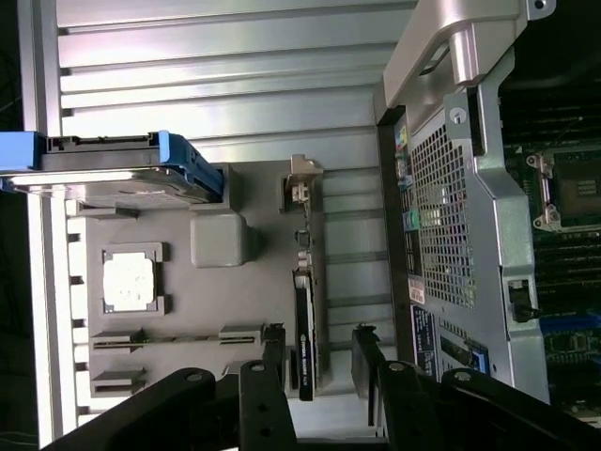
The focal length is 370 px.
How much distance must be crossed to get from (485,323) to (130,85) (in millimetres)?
358

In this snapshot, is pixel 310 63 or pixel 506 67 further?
pixel 310 63

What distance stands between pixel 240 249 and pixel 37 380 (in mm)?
287

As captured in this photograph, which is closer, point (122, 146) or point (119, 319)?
point (122, 146)

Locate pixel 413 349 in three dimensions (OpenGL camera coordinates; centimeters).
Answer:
(9.9, -10.3, -32.0)

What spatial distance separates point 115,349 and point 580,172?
43.0cm

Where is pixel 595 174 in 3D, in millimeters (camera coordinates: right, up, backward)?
(261, 49, -322)

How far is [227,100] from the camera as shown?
1.146 ft

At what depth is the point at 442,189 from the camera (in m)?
0.23

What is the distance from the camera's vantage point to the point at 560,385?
316mm

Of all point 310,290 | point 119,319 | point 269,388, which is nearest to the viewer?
point 269,388

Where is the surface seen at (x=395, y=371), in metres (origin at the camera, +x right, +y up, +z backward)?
(0.027, -0.040, -0.103)

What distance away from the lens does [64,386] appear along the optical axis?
1.110 ft

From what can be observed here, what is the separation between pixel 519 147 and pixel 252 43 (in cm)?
26.3

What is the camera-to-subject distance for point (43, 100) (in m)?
0.35

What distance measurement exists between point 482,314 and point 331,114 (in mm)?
226

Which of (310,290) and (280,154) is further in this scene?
(280,154)

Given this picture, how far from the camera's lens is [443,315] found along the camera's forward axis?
24.8 centimetres

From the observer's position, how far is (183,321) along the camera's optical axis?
331 millimetres

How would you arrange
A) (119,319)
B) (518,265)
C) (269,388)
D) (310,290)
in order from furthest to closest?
(119,319)
(310,290)
(518,265)
(269,388)

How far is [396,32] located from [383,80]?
8.7cm

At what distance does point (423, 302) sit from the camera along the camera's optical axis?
11.31 inches

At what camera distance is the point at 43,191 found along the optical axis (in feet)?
0.70
